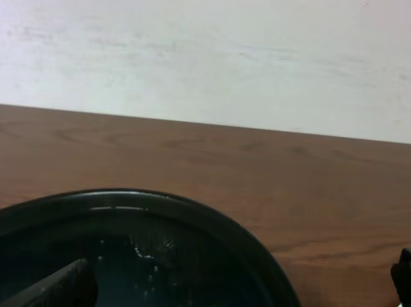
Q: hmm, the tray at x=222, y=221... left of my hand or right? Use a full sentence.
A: To center on the tray at x=222, y=221, the arm must translate left.
